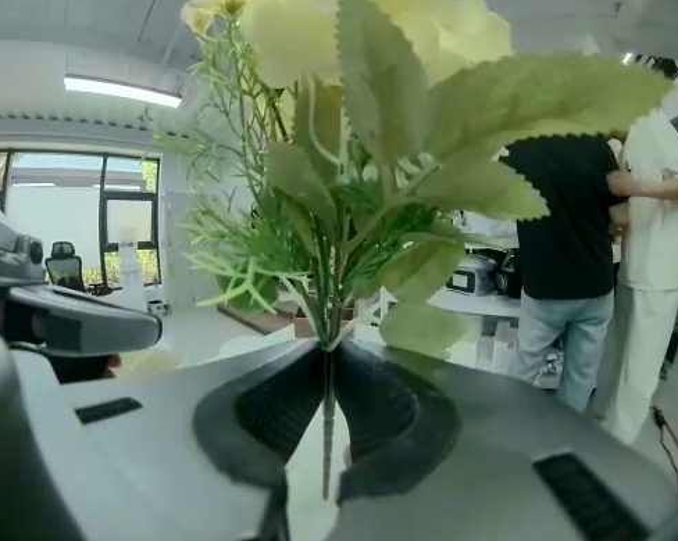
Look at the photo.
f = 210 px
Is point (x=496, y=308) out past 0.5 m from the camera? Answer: yes
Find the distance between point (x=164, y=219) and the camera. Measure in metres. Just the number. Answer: 2.31
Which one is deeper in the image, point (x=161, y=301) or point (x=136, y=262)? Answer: point (x=161, y=301)
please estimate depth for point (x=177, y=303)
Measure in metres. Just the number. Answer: 2.63
